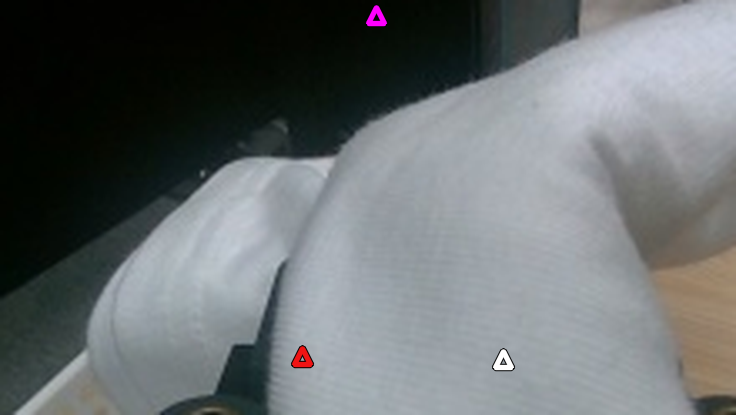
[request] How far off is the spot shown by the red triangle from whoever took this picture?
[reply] Approximately 0.078 m
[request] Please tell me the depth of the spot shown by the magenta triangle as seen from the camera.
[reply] Approximately 1.432 m
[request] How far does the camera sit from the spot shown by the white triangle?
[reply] Approximately 0.070 m
